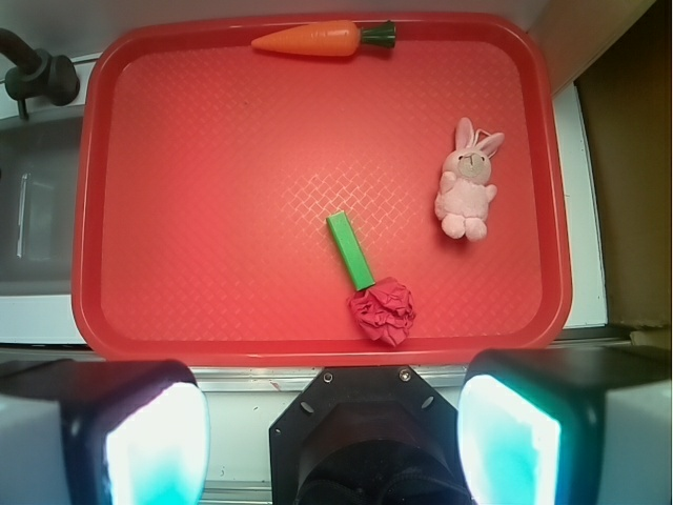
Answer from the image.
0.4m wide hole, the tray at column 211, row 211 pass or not yes
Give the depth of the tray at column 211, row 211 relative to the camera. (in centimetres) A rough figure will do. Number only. 31
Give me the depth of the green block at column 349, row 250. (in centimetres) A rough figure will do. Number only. 27
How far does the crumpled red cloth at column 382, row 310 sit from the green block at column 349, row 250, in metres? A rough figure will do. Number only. 0.05
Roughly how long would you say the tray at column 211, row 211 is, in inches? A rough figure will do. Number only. 17
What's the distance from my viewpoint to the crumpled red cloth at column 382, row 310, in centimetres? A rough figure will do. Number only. 26
